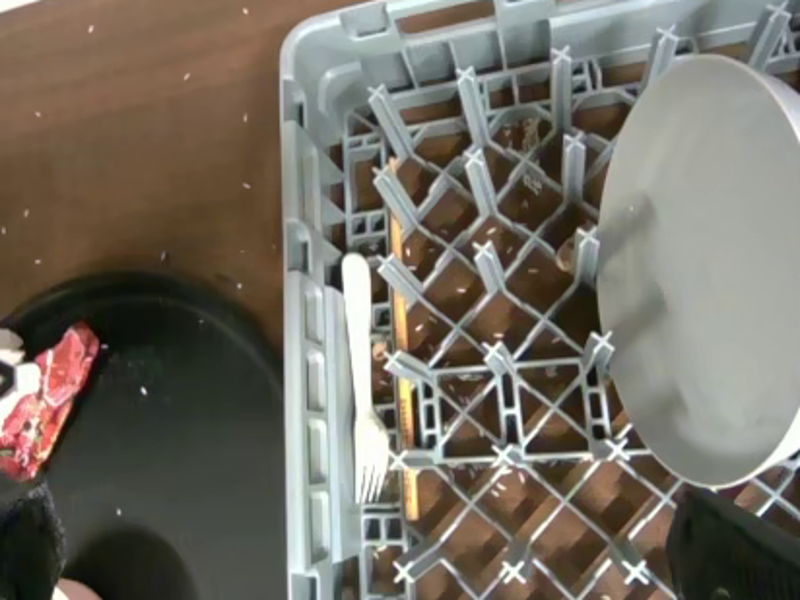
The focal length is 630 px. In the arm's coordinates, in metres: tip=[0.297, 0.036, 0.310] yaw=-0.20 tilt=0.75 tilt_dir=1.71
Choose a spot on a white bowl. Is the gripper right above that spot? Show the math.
White bowl: pixel (731, 228)
Where the gripper would land: (509, 476)
Error right in the image ≈ 0.105 m
Error up in the image ≈ 0.102 m
Image right, in the arm's axes = (cos(yaw), sin(yaw)) = (cos(-0.20), sin(-0.20)) = (0.980, -0.199)
Image up, in the arm's axes = (-sin(yaw), cos(yaw)) = (0.199, 0.980)
Move = error right × image right + error up × image up = 0.105 × (0.980, -0.199) + 0.102 × (0.199, 0.980) = (0.123, 0.079) m
New position = tip + move = (0.297, 0.036) + (0.123, 0.079) = (0.420, 0.115) m
Length of the move = √(0.123² + 0.079²) = 0.146 m
Lined up (within 0.02 m)? 0.146 ≥ 0.02, so no
